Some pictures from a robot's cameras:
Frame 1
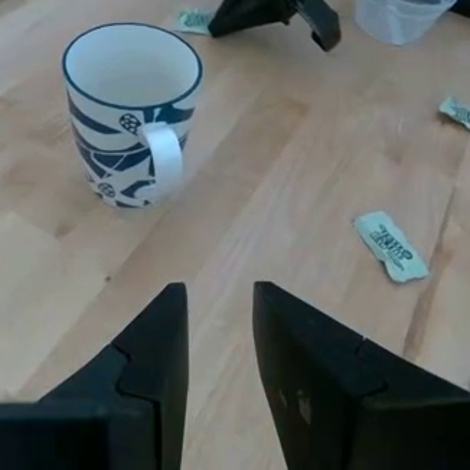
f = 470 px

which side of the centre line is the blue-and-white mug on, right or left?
left
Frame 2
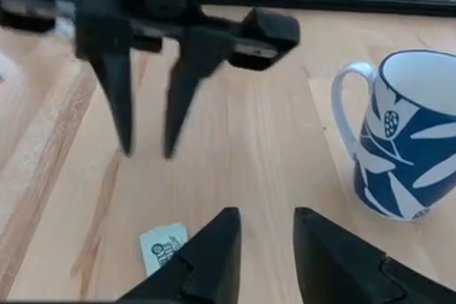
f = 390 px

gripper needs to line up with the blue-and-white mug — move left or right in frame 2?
right
